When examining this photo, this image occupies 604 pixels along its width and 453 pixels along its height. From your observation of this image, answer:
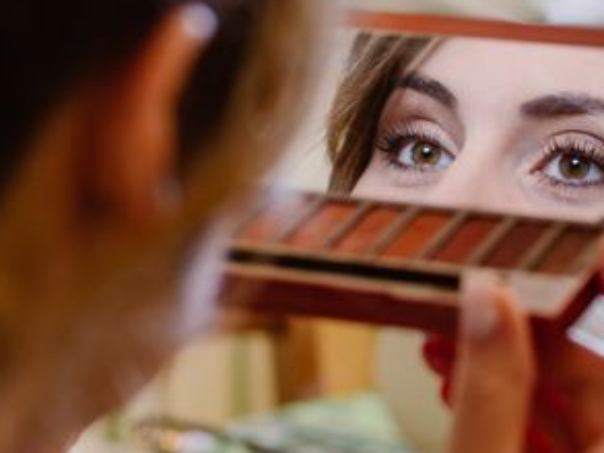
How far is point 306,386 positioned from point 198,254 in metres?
1.41

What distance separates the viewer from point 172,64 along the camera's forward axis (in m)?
0.51

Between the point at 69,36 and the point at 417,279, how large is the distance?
28cm

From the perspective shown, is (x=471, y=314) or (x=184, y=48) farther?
(x=471, y=314)

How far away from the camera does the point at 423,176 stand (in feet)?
2.87

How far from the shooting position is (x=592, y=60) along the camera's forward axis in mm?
873

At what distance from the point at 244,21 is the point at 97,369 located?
0.47 ft

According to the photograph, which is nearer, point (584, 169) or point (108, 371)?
point (108, 371)

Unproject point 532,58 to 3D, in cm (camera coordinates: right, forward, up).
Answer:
(11, 89, 8)

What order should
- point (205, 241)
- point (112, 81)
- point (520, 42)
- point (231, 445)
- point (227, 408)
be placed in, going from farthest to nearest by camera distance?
point (227, 408) > point (231, 445) > point (520, 42) > point (205, 241) > point (112, 81)

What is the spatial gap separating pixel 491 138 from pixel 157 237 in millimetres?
355

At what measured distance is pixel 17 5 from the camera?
1.56 ft

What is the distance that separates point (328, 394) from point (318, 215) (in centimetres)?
126

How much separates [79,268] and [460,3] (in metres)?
0.48

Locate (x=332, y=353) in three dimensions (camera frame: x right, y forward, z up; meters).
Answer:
(0.04, 2.08, -0.15)

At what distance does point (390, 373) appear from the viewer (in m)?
1.44

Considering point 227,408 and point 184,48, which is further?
point 227,408

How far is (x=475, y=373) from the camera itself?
2.09 ft

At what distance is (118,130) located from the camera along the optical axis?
510mm

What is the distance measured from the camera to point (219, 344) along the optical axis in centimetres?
277

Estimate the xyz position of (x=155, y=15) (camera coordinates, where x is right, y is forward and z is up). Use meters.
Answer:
(-0.04, 0.51, 0.06)

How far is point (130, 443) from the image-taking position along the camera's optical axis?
147 centimetres

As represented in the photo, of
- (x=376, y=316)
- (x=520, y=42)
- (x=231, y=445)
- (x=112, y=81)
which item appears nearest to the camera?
(x=112, y=81)
